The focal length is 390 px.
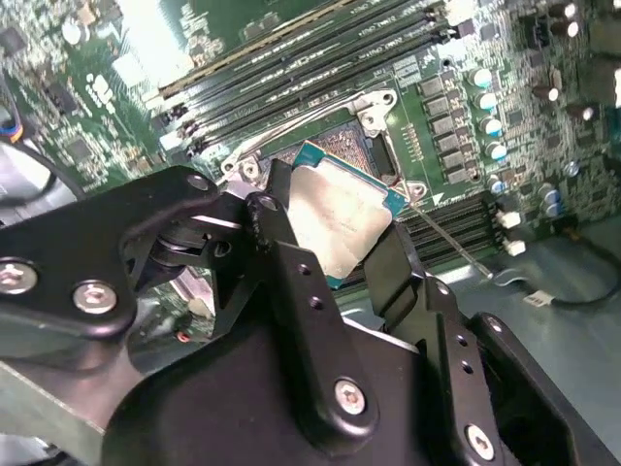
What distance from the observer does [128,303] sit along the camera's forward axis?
0.063 meters

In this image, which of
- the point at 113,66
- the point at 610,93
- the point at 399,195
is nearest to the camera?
the point at 399,195

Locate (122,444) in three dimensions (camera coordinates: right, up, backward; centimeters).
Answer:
(-2.5, -2.8, -5.1)

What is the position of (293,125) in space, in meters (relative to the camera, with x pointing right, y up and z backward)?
(-0.008, 0.056, -0.206)

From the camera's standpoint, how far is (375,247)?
0.498 ft

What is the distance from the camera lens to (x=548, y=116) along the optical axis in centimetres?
20.1

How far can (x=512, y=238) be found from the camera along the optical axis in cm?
21.9

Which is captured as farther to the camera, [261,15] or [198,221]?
[261,15]

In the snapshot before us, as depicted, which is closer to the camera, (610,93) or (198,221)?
(198,221)

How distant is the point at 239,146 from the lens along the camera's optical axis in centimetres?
21.3

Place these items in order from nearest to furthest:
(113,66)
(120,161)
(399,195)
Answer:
(399,195) → (113,66) → (120,161)

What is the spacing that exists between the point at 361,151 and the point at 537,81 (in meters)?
0.094

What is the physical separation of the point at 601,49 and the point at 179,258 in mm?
206

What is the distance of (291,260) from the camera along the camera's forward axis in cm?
8.7

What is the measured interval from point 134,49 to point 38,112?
2.69 inches

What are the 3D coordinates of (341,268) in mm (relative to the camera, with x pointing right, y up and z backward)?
(13, -15, -158)

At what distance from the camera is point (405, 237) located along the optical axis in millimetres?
144

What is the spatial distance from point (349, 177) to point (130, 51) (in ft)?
0.447

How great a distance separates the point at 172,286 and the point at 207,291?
2.4 cm

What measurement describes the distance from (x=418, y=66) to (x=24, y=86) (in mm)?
206

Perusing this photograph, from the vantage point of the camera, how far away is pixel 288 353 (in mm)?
69

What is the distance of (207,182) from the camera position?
0.108 metres

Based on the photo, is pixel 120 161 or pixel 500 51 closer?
pixel 500 51
